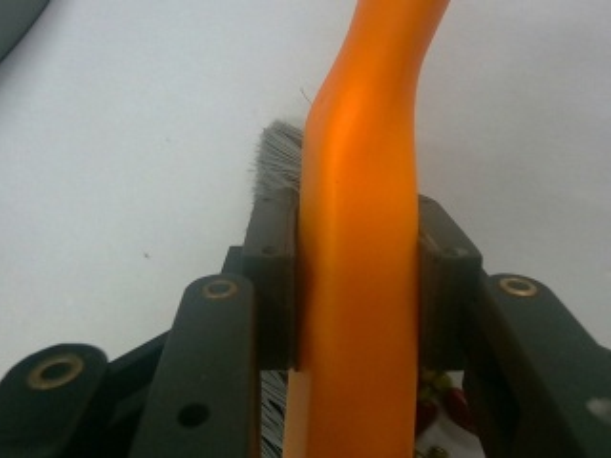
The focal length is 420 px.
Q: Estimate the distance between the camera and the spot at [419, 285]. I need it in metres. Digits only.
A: 0.080
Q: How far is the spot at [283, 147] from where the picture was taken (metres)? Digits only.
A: 0.145
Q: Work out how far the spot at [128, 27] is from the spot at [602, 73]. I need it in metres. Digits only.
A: 0.183
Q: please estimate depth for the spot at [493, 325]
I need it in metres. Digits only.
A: 0.065
